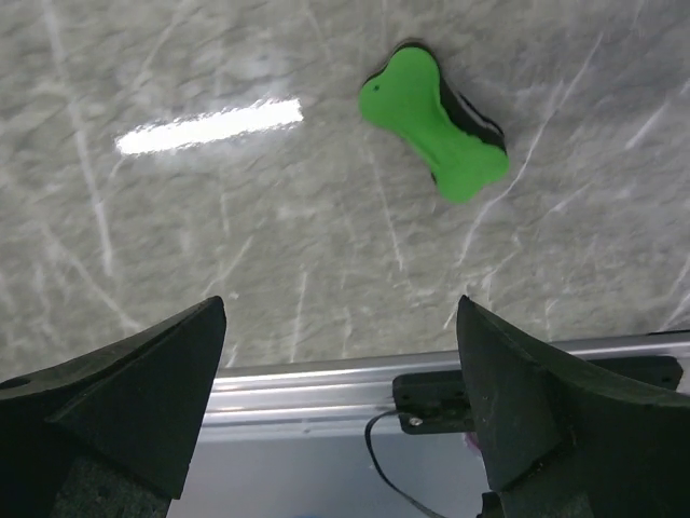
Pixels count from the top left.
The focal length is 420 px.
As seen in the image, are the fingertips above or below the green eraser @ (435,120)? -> below
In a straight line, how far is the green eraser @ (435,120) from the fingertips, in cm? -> about 9.3 cm
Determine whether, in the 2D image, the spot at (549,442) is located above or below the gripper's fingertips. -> below
